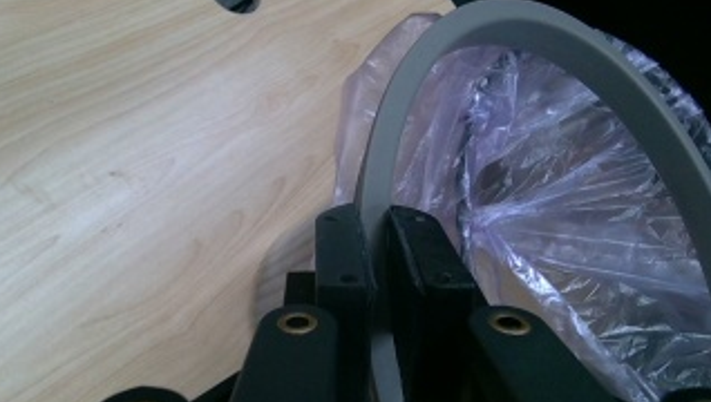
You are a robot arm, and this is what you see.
[request] Give me the range from the camera to point (356, 271). (Unit: centimetres) Leave out the unit.
[reply] 8.2
[request] Give me the range from the camera to point (206, 61). (Unit: centimetres) Leave out the unit.
[reply] 40.8
[request] Give me the range from the camera to point (224, 374). (Unit: centimetres) Leave out the unit.
[reply] 34.3
